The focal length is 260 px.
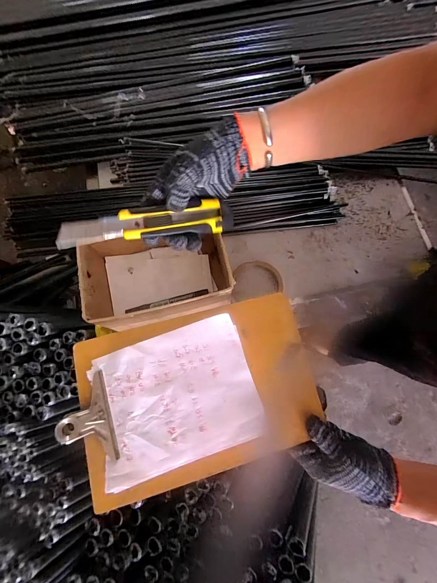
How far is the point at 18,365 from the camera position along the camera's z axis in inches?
16.40

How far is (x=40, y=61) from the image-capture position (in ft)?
1.87

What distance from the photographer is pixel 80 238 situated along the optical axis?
0.26 meters

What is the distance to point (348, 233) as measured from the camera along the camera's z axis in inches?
19.09

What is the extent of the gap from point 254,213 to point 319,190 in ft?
0.39

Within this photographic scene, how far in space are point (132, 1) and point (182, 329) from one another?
28.93 inches

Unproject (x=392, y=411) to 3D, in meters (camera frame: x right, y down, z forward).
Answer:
(0.768, 0.528, 1.160)

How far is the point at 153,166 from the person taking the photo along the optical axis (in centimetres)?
49.5

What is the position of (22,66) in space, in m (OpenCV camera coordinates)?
(-0.425, -0.488, 0.570)

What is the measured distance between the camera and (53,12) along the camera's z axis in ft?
1.88

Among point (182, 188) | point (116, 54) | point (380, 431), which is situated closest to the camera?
point (182, 188)

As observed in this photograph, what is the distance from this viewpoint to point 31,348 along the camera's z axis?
1.400ft

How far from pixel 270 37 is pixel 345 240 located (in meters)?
0.46

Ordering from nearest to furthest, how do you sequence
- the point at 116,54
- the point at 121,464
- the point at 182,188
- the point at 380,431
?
the point at 182,188 < the point at 121,464 < the point at 116,54 < the point at 380,431

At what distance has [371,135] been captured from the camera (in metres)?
0.29

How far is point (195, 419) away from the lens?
31.9 cm

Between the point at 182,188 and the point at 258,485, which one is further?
the point at 258,485

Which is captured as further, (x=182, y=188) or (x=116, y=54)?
(x=116, y=54)

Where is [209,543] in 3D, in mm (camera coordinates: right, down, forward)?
(-14, 410, 428)

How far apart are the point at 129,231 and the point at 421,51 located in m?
0.34

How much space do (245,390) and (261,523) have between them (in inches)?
10.91

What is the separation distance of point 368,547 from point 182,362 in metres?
1.30
